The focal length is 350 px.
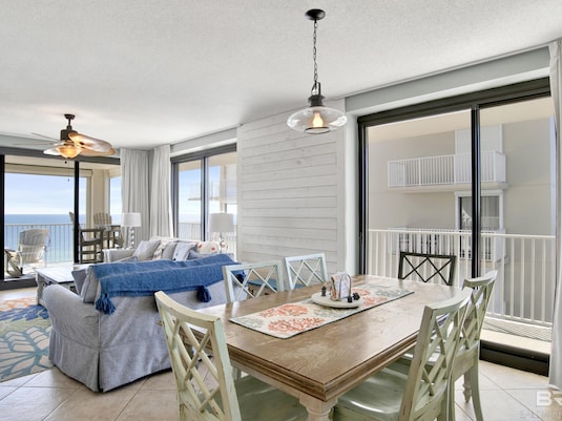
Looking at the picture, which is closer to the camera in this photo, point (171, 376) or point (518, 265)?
point (171, 376)

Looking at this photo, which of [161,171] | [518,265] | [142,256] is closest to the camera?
[518,265]

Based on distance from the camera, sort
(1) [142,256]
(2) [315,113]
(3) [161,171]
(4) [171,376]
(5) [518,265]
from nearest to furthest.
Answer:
1. (2) [315,113]
2. (4) [171,376]
3. (5) [518,265]
4. (1) [142,256]
5. (3) [161,171]

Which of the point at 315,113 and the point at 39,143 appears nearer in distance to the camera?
the point at 315,113

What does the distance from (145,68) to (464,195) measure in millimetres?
4541

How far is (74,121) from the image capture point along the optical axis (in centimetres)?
484

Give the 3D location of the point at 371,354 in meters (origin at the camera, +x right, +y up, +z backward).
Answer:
(0.35, -0.56, -1.39)

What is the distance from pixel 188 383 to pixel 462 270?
4.87 metres

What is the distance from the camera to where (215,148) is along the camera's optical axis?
6051 mm

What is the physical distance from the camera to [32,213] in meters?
6.50

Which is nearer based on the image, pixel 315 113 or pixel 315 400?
pixel 315 400

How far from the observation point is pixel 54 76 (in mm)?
3226

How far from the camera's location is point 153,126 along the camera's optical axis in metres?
5.19

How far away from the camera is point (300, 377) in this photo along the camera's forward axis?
1.19 meters

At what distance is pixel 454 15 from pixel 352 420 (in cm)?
240

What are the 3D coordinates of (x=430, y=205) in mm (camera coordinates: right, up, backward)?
(2360, 83, -5678)

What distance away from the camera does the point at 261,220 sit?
15.8 ft

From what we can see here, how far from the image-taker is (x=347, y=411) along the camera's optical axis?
1.51m

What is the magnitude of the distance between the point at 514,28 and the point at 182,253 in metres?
4.01

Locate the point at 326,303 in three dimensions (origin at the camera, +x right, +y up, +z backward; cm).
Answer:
(25, -53, -200)

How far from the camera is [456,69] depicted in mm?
3172

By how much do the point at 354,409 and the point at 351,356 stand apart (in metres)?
0.32

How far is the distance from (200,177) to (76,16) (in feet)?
14.1
